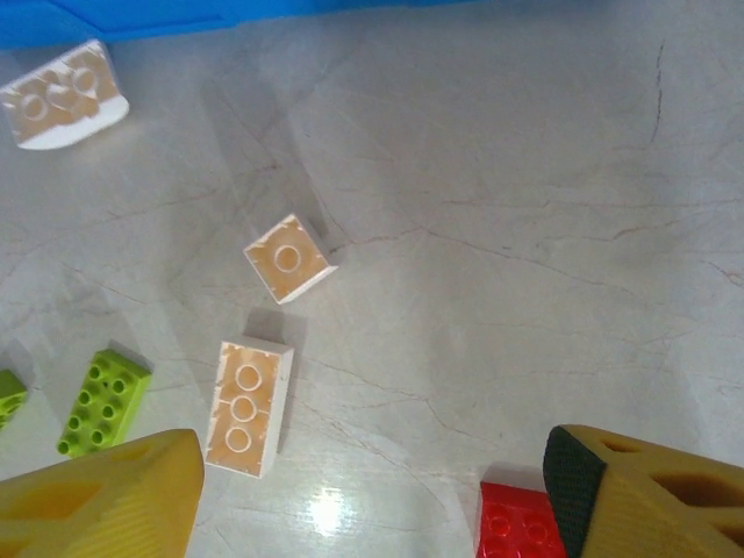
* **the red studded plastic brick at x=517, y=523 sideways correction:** right: 68 mm
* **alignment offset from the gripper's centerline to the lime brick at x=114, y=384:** left: 138 mm, down: 86 mm
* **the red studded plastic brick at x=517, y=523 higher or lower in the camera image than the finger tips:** lower
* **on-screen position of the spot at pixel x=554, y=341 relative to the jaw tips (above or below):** above
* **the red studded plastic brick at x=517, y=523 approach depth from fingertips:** 70 mm
